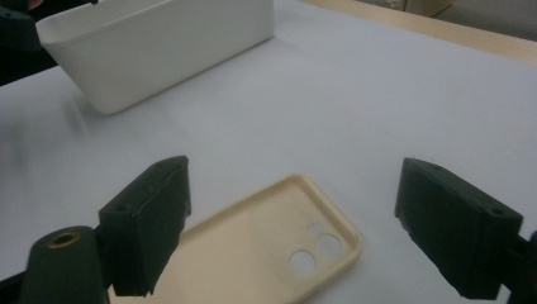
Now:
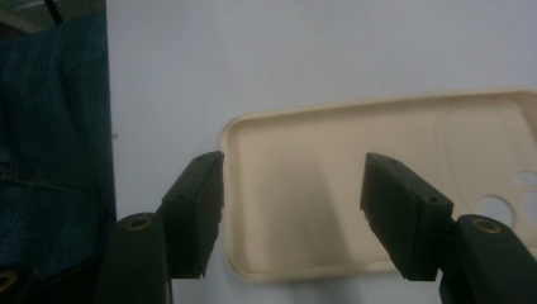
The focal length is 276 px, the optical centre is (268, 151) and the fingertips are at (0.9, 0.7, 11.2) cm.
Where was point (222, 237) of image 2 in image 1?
out of view
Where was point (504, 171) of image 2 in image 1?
[301, 230]
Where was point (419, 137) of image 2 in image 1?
[240, 232]
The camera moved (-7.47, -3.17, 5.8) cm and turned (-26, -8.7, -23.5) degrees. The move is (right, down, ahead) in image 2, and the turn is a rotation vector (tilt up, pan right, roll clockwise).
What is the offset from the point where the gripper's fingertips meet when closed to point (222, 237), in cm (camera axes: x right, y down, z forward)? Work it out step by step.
In image 1: out of view, so can't triangulate
Depth by eye ≈ 13.7 cm
Right of the camera = (x − centre x) × depth ÷ focal length = (222 − 268) × 13.7 ÷ 276 = -2.3 cm
Down from the camera = (y − centre y) × depth ÷ focal length = (237 − 151) × 13.7 ÷ 276 = 4.3 cm
From the fingertips = (right, down, depth) − fingertips = (-2.3, 4.3, 13.7) − (0.9, 0.7, 11.2) = (-3.2, 3.6, 2.5) cm
Between the fingers? no
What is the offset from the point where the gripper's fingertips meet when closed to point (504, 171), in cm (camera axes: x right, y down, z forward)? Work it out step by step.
In image 1: (301, 230)
Lens distortion: small
Without the rotation = (301, 230) rotated by (26, 8.7, 23.5) degrees = (333, 121)
Shift in x = 333 − 504 = -171 px
Pixels from centre = 333 − 268 = 65 px
Depth = (focal length × move right − pixels from centre × move ahead) ÷ shift = (276 × (-7.47) − 65 × 5.8) ÷ (-171) = (-2061.72 − 377) ÷ (-171) = -2438.72 ÷ (-171) = 14.3 cm
Right of the camera ≈ 12.4 cm
Down from the camera ≈ 1.0 cm
From the fingertips = (right, down, depth) − fingertips = (12.4, 1.0, 14.3) − (0.9, 0.7, 11.2) = (11.5, 0.3, 3.1) cm
Between the fingers? no
